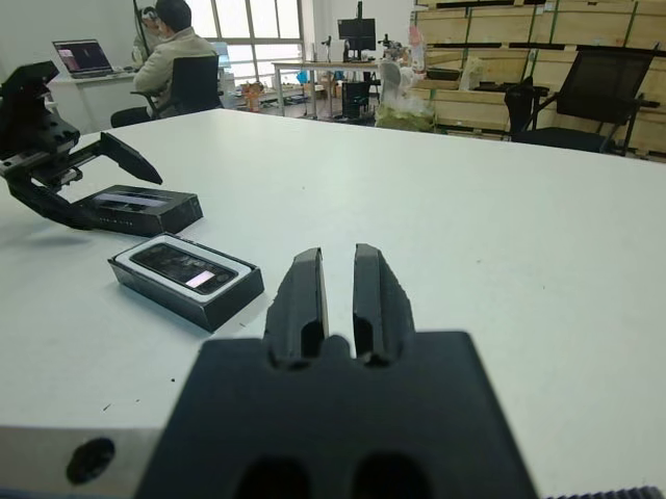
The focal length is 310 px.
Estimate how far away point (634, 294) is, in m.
0.22
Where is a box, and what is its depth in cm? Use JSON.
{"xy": [209, 312], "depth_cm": 18.8}
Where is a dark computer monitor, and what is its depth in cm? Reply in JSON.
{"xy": [81, 56], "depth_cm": 224.1}
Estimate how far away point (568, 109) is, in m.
1.84
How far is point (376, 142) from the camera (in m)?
0.58
